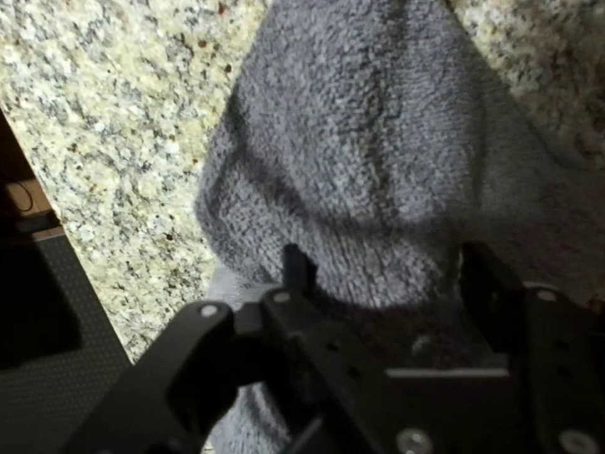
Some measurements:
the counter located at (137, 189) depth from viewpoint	31.8 cm
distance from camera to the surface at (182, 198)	31.6 cm
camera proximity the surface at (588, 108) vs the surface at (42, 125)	The surface at (588, 108)
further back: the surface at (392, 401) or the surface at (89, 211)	The surface at (89, 211)
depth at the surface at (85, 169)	31.7 cm
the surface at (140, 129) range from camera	30.0 cm
